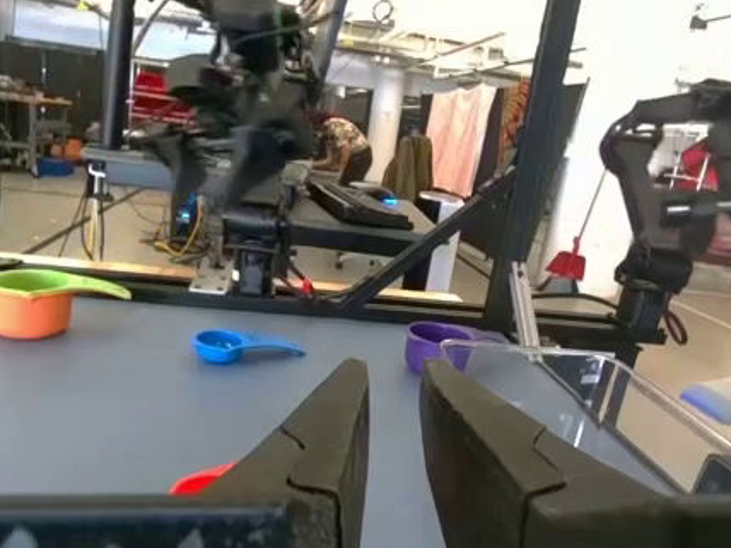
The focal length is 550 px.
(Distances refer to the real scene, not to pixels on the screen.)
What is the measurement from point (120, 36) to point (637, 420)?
112.7 centimetres

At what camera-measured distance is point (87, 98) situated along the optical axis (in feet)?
14.997

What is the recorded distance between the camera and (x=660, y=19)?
3.808 m

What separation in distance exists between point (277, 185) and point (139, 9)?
67.5 cm

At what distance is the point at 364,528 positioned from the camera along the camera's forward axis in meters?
0.363

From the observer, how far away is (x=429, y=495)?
40.6 cm

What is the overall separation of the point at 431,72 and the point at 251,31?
176.82 inches

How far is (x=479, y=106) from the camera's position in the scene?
463.1 cm

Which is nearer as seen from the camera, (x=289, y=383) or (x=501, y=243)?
(x=289, y=383)

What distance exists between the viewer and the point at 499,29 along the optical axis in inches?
180.92

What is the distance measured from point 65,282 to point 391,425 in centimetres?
39.9

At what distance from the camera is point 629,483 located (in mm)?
61

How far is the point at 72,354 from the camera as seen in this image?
0.551 meters

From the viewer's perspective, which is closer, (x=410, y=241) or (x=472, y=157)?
(x=410, y=241)

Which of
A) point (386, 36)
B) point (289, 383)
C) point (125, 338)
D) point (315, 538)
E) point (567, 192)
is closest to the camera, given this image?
point (315, 538)

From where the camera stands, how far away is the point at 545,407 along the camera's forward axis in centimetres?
57.9

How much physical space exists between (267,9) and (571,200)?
3.866 meters

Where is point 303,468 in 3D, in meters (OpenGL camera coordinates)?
(-0.007, -0.022, -0.063)

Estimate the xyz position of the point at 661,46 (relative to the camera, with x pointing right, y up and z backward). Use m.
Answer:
(2.008, 1.540, -3.838)

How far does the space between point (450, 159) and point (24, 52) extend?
3600mm

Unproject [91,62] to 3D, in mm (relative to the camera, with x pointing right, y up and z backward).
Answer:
(-2272, 1754, -4514)

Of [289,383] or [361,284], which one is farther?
[361,284]

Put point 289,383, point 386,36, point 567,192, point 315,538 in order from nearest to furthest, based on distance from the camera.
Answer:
point 315,538 < point 289,383 < point 567,192 < point 386,36
